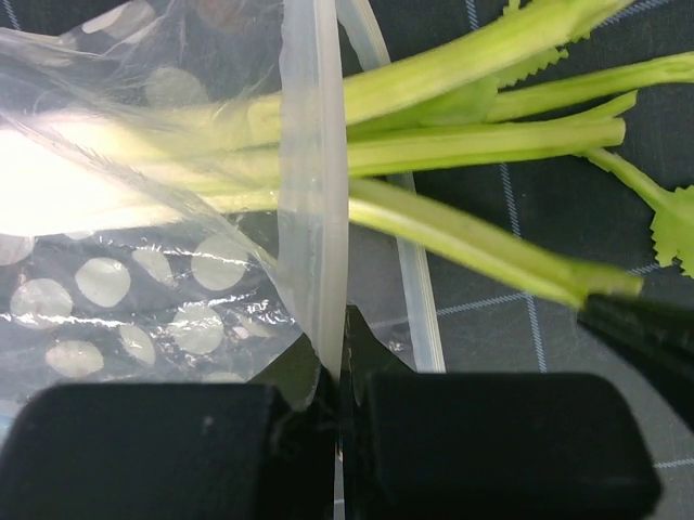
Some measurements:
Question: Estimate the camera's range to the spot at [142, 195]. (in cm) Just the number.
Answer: 19.9

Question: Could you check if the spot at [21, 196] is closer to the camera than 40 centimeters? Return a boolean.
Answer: true

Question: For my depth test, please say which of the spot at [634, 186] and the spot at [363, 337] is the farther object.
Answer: spot at [634, 186]

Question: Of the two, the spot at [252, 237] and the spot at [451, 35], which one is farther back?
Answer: spot at [252, 237]

